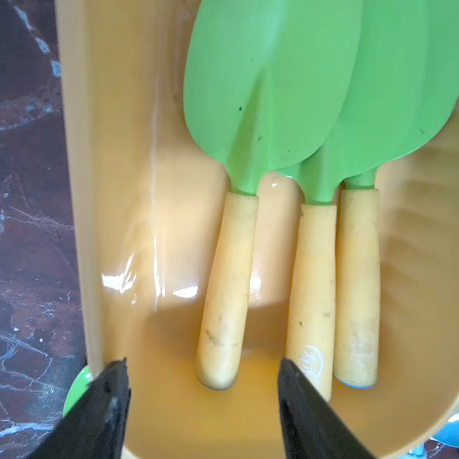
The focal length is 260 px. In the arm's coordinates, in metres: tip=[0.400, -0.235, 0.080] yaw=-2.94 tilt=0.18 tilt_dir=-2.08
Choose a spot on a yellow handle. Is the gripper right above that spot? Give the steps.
Yellow handle: at (229, 285)
Spot straight below the gripper: (188, 280)
Error right in the picture ≈ 0.020 m
Error up in the picture ≈ 0.007 m
Picture right, in the arm's axes = (cos(yaw), sin(yaw)) = (cos(-2.94), sin(-2.94)) = (-0.980, -0.200)
Picture up, in the arm's axes = (-sin(yaw), cos(yaw)) = (0.200, -0.980)
Move = error right * picture right + error up * picture up = 0.020 * (-0.980, -0.200) + 0.007 * (0.200, -0.980) = (-0.018, -0.011) m
Target = tip + move = (0.400, -0.235) + (-0.018, -0.011) = (0.382, -0.246) m
Distance to move = sqrt((-0.018)^2 + (-0.011)^2) = 0.021 m
Lined up (within 0.02 m)? 0.021 >= 0.02, so no
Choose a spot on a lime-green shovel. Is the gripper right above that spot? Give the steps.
Lime-green shovel: at (267, 75)
Spot straight below the gripper: (188, 280)
Error right in the picture ≈ 0.034 m
Error up in the picture ≈ 0.100 m
Picture right, in the arm's axes = (cos(yaw), sin(yaw)) = (cos(-2.94), sin(-2.94)) = (-0.980, -0.200)
Picture up, in the arm's axes = (-sin(yaw), cos(yaw)) = (0.200, -0.980)
Move = error right * picture right + error up * picture up = 0.034 * (-0.980, -0.200) + 0.100 * (0.200, -0.980) = (-0.013, -0.105) m
Target = tip + move = (0.400, -0.235) + (-0.013, -0.105) = (0.387, -0.340) m
Distance to move = sqrt((-0.013)^2 + (-0.105)^2) = 0.106 m
Lined up (within 0.02 m)? 0.106 >= 0.02, so no
